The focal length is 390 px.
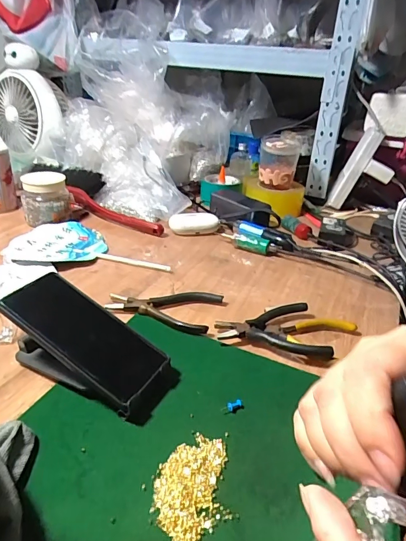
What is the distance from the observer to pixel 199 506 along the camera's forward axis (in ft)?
0.928

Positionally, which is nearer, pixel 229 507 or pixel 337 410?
pixel 337 410

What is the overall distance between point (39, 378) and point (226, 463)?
0.201 meters

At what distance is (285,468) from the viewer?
313 millimetres

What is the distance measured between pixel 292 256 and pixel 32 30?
84.1cm

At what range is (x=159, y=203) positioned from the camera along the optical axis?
2.313ft

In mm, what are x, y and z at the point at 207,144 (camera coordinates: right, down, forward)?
(11, -306, 938)

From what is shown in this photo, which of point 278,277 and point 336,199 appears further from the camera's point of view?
point 336,199

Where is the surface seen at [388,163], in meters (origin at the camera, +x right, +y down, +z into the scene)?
(0.420, -0.243, 0.872)

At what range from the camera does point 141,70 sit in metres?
0.876

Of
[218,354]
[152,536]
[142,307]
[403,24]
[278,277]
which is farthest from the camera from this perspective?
[403,24]

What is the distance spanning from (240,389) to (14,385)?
0.726 feet

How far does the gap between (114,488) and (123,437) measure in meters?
0.046

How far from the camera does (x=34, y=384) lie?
0.379m

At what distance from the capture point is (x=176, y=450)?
322 mm

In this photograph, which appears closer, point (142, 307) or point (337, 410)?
point (337, 410)

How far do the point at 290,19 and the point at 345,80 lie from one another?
0.265m

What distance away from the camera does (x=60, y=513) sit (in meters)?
0.274

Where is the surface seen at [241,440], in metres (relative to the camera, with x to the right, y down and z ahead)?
(0.033, 0.147, 0.335)

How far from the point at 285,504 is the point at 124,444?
0.448ft

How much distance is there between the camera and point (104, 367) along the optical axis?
357mm

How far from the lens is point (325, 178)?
0.881 metres

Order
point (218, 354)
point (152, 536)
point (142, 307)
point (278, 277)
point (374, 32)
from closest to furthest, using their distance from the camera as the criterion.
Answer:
point (152, 536) → point (218, 354) → point (142, 307) → point (278, 277) → point (374, 32)
